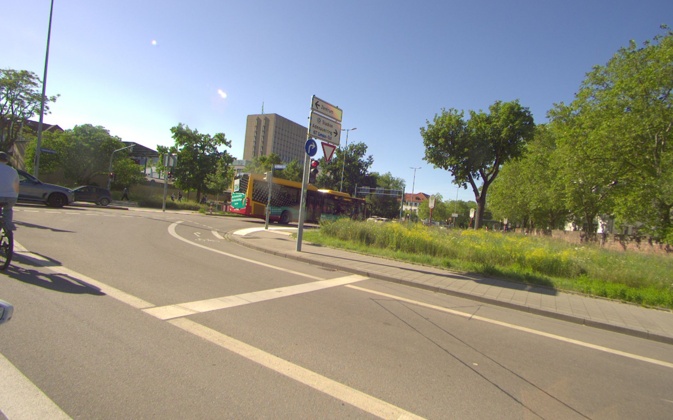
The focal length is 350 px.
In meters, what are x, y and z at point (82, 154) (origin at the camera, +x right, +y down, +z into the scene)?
(-27.02, -6.59, 36.55)

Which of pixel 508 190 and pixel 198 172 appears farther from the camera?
pixel 508 190

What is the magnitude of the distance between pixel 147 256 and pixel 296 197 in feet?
56.7

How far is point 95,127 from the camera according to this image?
42631 millimetres

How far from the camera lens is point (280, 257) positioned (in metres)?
11.3

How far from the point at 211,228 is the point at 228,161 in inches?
1534

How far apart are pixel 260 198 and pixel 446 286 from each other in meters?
17.1

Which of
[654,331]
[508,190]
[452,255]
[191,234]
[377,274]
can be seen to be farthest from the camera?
[508,190]

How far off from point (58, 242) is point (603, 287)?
14515 mm

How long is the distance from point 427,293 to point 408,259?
408 centimetres

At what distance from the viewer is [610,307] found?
8.36 meters

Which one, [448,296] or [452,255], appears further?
[452,255]

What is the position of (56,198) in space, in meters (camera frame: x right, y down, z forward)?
(-15.34, -1.07, 18.87)

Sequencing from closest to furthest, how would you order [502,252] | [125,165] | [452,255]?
[502,252] → [452,255] → [125,165]

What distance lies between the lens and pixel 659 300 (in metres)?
8.90

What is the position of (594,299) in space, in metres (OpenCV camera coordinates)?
(6.80, 2.05, 9.17)

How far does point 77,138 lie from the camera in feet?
123

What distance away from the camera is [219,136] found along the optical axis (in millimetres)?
55130

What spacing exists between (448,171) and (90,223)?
2206cm

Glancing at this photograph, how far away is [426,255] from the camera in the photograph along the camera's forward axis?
13351 millimetres

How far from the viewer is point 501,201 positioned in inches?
2002

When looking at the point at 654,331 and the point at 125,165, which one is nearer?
the point at 654,331

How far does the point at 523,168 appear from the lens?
147 feet
